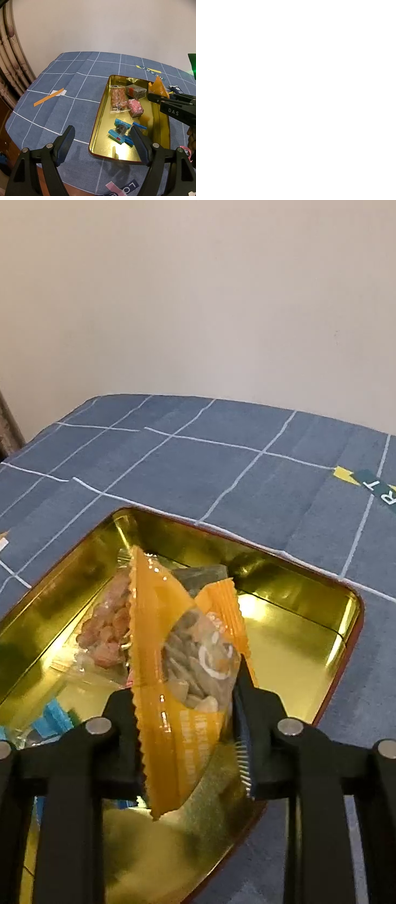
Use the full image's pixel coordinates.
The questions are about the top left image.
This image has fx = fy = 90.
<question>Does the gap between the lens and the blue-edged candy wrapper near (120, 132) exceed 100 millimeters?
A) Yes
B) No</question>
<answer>A</answer>
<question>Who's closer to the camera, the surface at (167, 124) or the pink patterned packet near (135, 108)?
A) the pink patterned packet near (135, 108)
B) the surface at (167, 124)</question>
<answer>B</answer>
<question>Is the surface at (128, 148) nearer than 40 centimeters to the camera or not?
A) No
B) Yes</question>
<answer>B</answer>
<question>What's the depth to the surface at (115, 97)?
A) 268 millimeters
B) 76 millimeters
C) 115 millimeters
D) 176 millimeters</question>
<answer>A</answer>
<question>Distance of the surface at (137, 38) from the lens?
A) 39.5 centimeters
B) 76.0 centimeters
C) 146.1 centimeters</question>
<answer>A</answer>
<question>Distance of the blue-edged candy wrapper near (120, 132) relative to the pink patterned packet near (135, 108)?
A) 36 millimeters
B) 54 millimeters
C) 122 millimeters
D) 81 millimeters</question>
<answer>D</answer>
